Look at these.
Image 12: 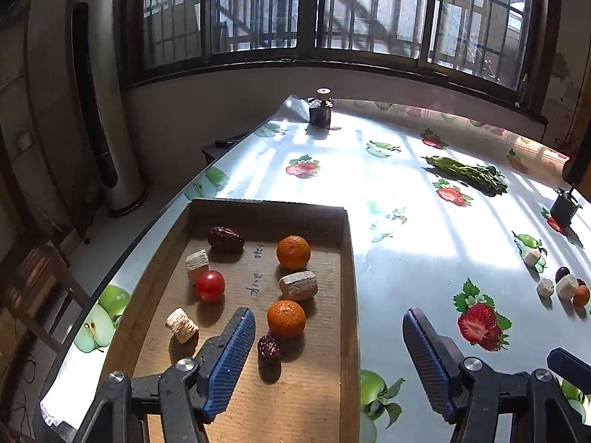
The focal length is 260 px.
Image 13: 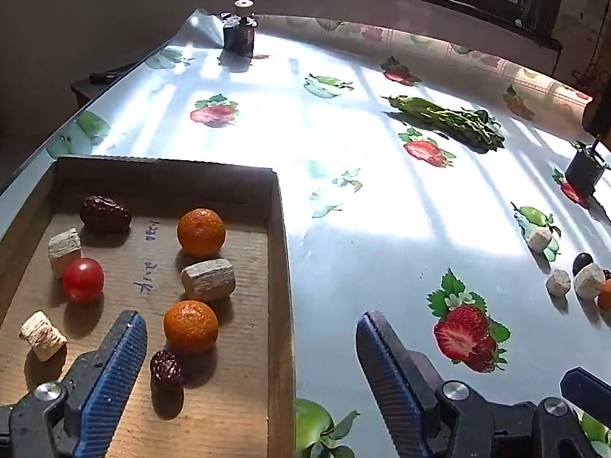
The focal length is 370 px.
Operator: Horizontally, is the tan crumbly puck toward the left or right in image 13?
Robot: left
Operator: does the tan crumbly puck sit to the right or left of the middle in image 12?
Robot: left
